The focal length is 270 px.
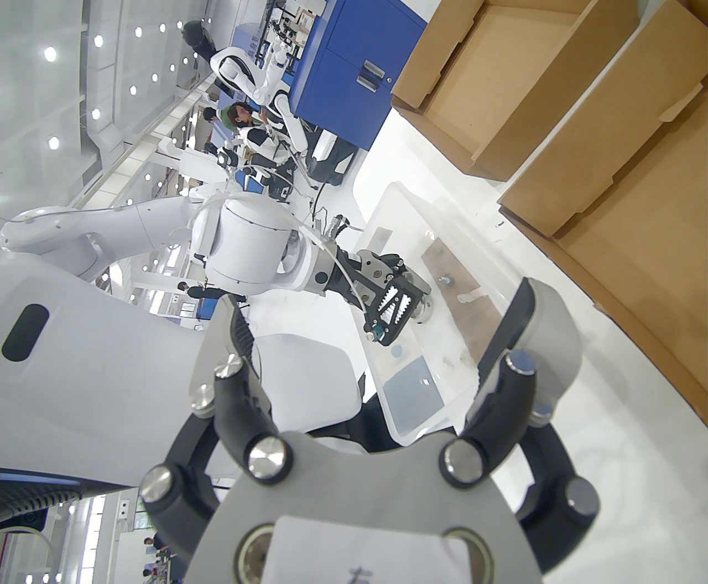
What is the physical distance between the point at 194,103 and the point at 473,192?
23.712ft

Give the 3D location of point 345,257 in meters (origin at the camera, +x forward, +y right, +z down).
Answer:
(0.319, -0.017, -0.029)

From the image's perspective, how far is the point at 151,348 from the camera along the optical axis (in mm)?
345

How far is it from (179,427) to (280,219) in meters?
0.29

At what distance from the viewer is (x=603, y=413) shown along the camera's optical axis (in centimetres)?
21.7

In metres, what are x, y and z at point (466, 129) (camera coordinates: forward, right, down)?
(0.413, 0.168, -0.242)

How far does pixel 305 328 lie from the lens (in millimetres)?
2699

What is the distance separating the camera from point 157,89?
4.97m

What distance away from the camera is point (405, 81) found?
49.0 cm

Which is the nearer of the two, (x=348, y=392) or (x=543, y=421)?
(x=543, y=421)

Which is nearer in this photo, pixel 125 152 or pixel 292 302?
pixel 292 302

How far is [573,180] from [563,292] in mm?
108

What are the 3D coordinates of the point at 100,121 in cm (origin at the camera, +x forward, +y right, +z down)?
(393.7, -435.3, -267.4)

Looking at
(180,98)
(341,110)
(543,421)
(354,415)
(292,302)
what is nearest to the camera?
(543,421)

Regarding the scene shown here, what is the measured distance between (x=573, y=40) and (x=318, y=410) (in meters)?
0.56

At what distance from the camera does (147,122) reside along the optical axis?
4991 millimetres

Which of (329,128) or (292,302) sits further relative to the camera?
(292,302)

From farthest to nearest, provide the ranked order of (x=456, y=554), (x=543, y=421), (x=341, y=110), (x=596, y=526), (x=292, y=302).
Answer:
(x=292, y=302) > (x=341, y=110) > (x=596, y=526) > (x=543, y=421) > (x=456, y=554)

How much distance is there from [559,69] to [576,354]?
324 mm

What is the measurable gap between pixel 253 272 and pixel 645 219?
0.37 metres

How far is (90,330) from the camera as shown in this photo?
292 mm

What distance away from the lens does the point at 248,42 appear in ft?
13.38

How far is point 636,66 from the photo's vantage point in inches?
7.23
